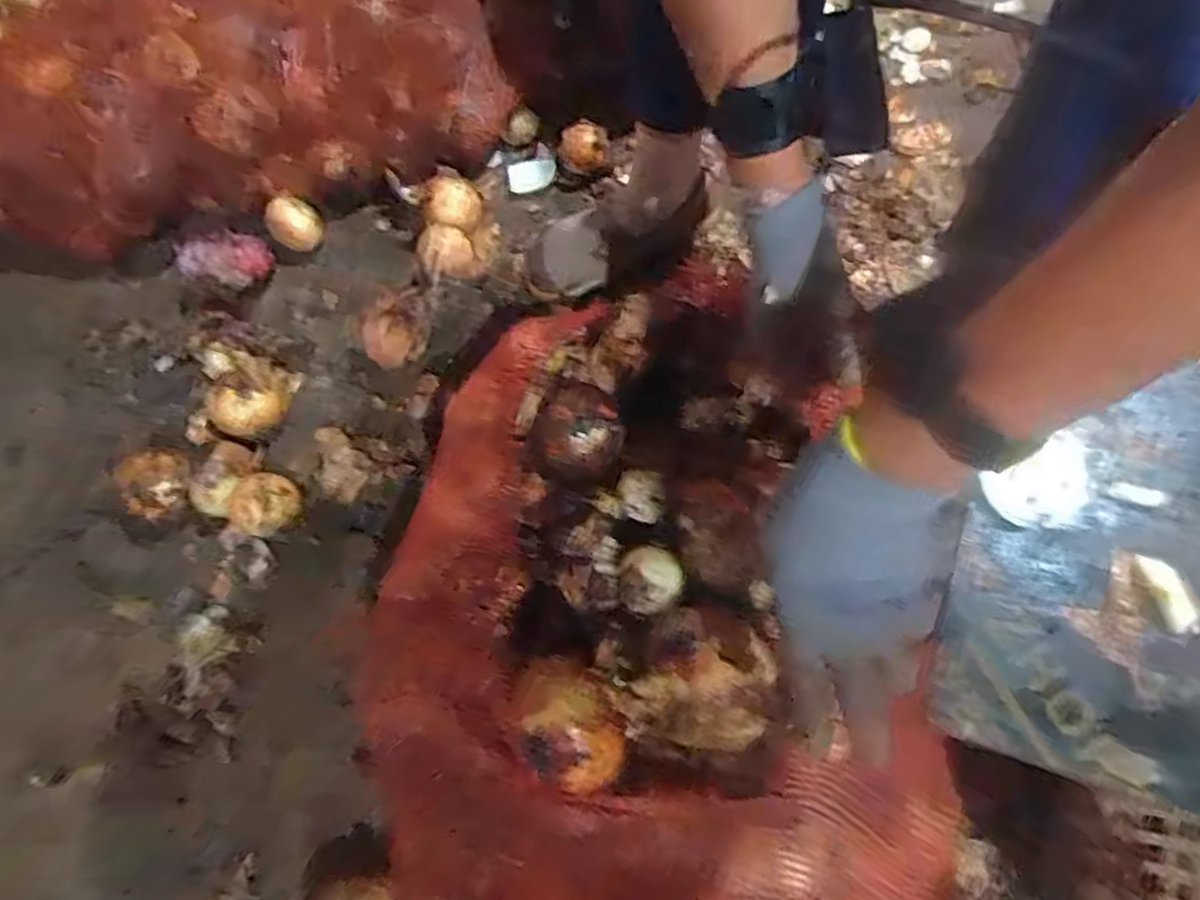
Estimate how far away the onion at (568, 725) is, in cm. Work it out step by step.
Edge pixels: (569, 658), (569, 793)
True size: about 9.3 cm
Size in pixels = 793 - 658 = 135 px
Focal length: about 720 px
Depth = focal length * true size / size in pixels = 720 * 9.3 / 135 = 49.6 cm
